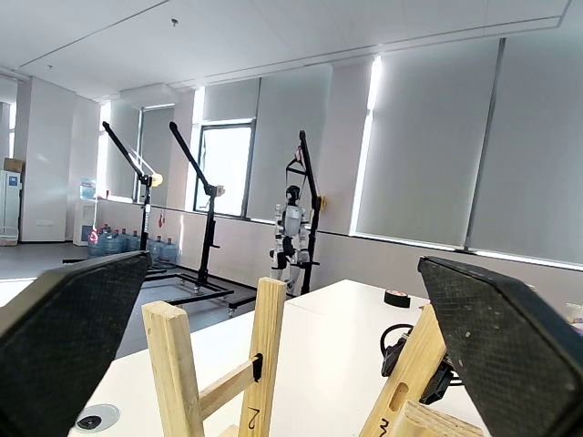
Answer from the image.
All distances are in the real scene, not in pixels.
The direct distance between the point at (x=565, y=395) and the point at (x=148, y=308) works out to 0.21 metres.
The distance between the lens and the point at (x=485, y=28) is 2.11 metres.
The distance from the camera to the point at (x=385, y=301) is 1.14 metres.
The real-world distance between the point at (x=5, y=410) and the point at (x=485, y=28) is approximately 3.06 metres.
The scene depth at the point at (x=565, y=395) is 0.05 metres.
